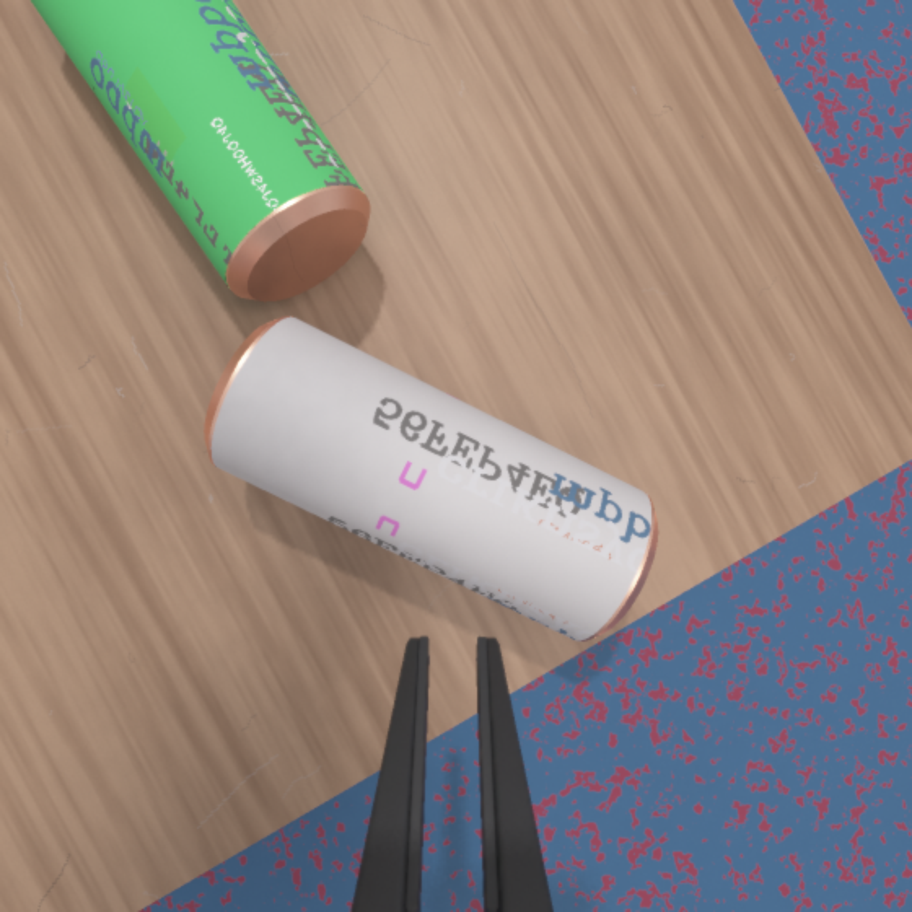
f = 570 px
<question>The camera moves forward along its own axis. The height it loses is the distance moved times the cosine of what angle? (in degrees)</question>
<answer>5°</answer>
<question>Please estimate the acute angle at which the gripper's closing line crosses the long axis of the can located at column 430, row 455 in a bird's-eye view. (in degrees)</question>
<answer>26°</answer>
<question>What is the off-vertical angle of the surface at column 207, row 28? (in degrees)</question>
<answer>63°</answer>
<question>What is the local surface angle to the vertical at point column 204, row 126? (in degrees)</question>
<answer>79°</answer>
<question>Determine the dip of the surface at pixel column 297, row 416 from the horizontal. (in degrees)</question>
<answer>3°</answer>
